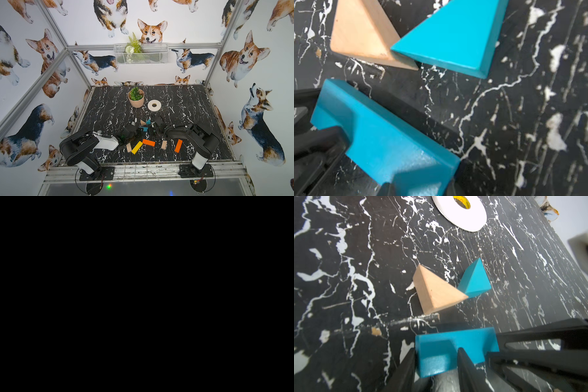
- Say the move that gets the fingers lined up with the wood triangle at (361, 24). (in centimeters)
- 3.0 cm left, 6.8 cm up
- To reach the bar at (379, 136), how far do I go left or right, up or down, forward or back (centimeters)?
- 2.1 cm left, 2.3 cm up, 1.1 cm forward
